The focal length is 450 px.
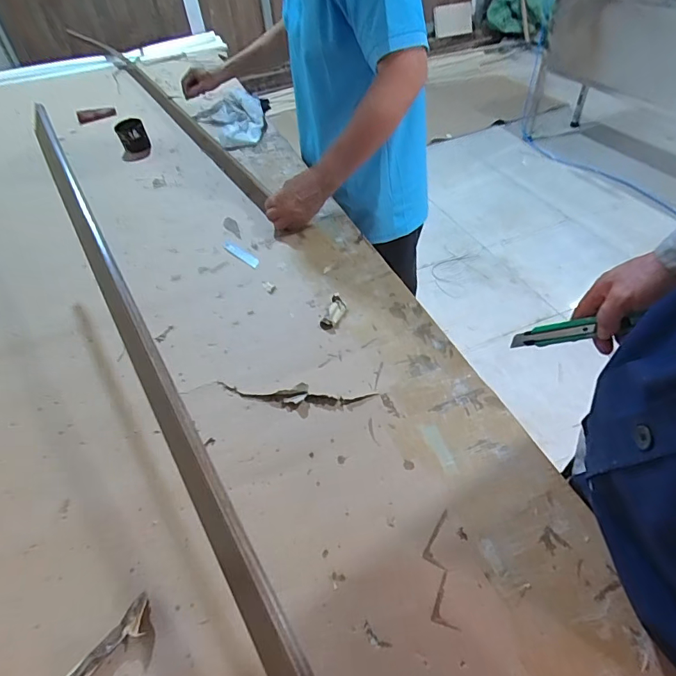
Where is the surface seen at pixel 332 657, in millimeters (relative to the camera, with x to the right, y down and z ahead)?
(-4, 258, 363)

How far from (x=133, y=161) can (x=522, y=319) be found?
4.667 feet

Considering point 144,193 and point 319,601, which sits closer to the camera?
point 319,601

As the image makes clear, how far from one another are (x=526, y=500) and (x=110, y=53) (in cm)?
198.5

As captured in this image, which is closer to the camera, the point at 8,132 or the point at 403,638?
the point at 403,638

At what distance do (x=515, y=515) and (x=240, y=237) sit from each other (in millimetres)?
613

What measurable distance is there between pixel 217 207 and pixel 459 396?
595mm

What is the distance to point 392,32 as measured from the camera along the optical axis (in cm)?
69.3

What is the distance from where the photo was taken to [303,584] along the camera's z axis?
40.2 cm

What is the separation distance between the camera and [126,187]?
929mm

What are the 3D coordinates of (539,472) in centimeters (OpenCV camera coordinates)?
(20.4, 13.6, 45.4)

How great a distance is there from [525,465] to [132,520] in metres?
0.405

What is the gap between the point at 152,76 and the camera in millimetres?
1428

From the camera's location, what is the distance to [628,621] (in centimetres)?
36.2

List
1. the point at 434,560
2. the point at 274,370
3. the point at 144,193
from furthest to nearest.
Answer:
the point at 144,193 → the point at 274,370 → the point at 434,560

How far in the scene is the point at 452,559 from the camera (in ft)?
1.334

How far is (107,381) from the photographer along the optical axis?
588 mm

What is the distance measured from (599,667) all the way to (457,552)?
0.415 ft

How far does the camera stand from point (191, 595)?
0.404 m

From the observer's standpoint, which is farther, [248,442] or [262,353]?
[262,353]

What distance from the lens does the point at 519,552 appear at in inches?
15.92

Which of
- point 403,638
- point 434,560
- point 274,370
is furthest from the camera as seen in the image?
point 274,370

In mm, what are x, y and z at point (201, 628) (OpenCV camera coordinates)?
(-117, 250, 386)
